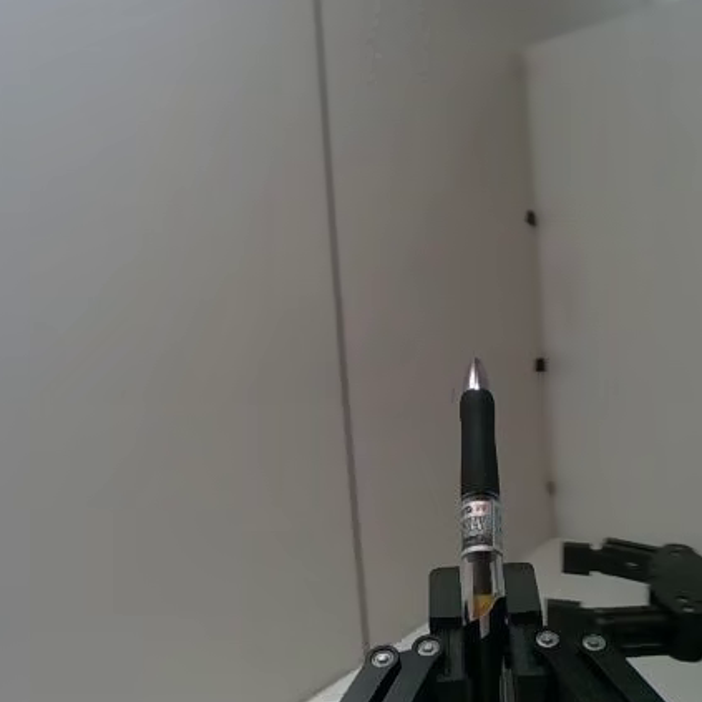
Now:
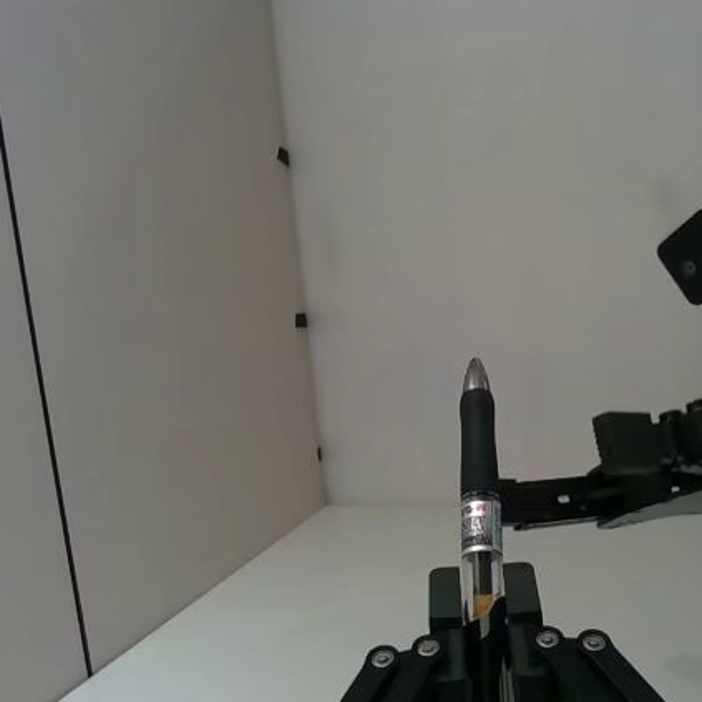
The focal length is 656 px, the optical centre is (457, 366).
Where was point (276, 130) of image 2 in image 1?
[525, 196]
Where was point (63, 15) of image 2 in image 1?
[376, 126]
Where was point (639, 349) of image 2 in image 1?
out of view
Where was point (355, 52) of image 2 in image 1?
[600, 121]
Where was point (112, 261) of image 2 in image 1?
[397, 316]
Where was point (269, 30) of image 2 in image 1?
[523, 108]
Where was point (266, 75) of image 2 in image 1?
[519, 147]
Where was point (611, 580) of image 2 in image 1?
out of view
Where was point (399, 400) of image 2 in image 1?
[627, 443]
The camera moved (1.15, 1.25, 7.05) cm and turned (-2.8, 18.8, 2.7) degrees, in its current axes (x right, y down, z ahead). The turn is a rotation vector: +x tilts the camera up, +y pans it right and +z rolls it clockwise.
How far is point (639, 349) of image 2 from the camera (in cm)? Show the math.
Same point in image 1: out of view, so can't triangulate
Estimated depth ≈ 78.1 cm
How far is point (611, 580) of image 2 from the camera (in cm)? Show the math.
Same point in image 1: out of view, so can't triangulate
Estimated depth ≈ 63.5 cm
